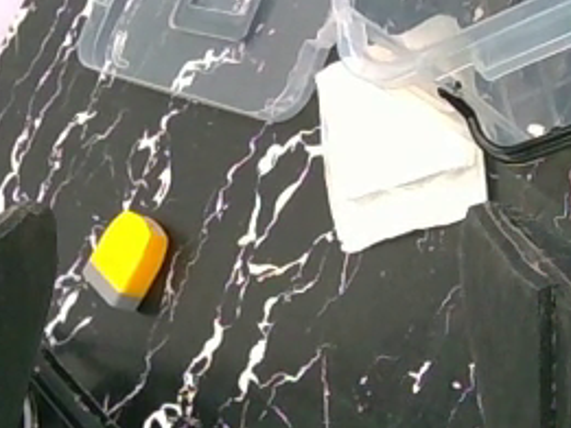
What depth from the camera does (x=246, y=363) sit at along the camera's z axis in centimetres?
47.8

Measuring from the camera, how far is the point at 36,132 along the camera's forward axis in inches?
26.29

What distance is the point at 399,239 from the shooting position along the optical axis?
43.5cm

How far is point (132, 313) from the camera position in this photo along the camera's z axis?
54.6cm

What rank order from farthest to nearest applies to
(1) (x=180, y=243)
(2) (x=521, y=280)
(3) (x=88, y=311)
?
(3) (x=88, y=311), (1) (x=180, y=243), (2) (x=521, y=280)

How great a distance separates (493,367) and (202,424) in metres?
0.379

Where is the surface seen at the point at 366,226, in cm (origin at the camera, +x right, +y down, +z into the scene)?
(4.2, 0.6, 44.4)

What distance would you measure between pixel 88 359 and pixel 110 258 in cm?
7.1

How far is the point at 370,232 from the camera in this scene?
443 mm

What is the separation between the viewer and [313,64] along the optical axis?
49.8cm

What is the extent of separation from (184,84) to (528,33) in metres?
0.326

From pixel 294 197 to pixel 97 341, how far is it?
0.560ft

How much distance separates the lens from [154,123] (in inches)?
22.81

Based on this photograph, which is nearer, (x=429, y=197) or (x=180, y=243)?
(x=429, y=197)

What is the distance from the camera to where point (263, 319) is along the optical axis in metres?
0.478

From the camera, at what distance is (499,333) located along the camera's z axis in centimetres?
12.4

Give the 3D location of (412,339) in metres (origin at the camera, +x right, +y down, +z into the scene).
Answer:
(0.061, 0.059, 0.417)

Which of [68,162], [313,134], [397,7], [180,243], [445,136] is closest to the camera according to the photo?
[397,7]

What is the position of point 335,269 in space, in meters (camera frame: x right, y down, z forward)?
(0.026, 0.028, 0.456)

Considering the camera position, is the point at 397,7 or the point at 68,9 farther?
the point at 68,9

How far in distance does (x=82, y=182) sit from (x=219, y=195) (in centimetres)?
14.0

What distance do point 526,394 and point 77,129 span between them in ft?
1.841
